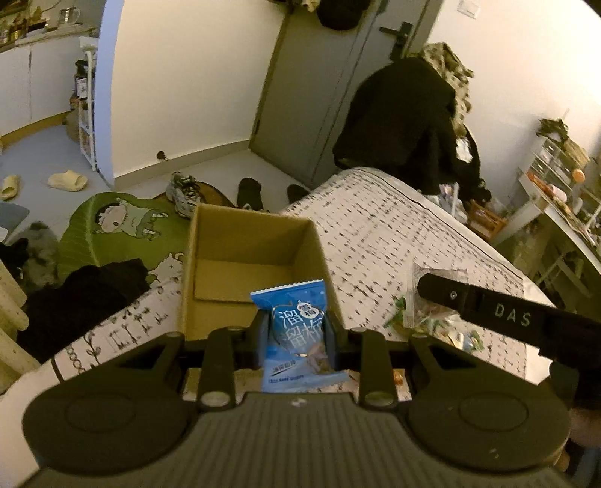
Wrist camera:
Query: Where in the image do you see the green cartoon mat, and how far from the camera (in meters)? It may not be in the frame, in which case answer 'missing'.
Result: (x=112, y=225), 0.920 meters
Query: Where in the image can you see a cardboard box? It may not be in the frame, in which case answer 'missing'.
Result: (x=210, y=270)
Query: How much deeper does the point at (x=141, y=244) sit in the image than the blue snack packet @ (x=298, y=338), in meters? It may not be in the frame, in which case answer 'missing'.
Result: Depth difference is 0.778 meters.
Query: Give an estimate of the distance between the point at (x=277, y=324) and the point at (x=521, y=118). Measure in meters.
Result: Somewhere around 1.257 meters.
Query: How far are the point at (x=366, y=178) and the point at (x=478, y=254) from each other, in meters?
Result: Roughly 0.361 meters.
